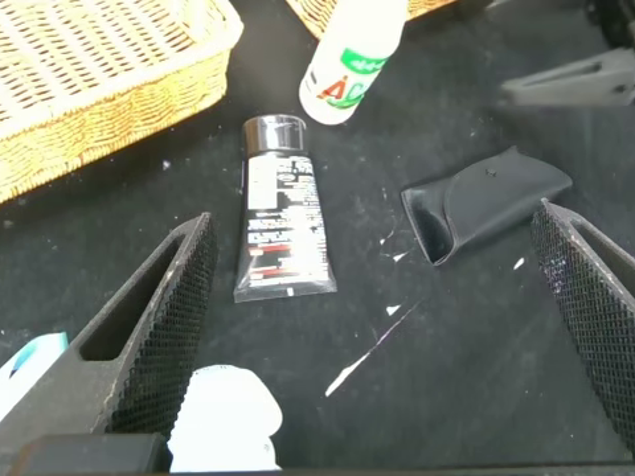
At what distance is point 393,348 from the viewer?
321 millimetres

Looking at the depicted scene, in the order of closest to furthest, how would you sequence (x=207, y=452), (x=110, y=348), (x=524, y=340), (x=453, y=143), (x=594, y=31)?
(x=110, y=348) < (x=207, y=452) < (x=524, y=340) < (x=453, y=143) < (x=594, y=31)

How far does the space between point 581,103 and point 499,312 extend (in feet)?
0.610

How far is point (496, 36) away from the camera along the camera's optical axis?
19.60 inches

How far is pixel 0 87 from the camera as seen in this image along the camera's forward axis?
298 millimetres

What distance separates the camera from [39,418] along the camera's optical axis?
0.219ft

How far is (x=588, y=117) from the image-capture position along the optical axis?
506 mm

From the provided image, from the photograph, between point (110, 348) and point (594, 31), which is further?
point (594, 31)

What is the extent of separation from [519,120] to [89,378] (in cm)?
49.4

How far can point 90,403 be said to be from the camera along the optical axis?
0.223ft

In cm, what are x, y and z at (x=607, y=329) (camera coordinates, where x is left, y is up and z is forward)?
(-6.3, -2.0, 8.8)

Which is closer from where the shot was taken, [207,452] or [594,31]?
[207,452]

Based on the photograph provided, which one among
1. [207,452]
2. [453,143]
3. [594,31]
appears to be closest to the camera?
[207,452]

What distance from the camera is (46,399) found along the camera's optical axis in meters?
0.069

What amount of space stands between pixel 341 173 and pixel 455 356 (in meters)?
0.175

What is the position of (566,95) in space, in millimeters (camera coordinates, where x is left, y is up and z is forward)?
(-150, 86, 247)

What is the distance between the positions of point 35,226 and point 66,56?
0.134 metres

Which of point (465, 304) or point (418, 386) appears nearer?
point (418, 386)

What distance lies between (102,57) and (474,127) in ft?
1.121

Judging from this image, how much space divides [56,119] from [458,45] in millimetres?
407

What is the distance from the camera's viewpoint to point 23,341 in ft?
0.828

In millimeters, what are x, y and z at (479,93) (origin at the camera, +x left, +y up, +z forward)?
(-177, 158, 454)

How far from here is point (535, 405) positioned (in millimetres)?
343
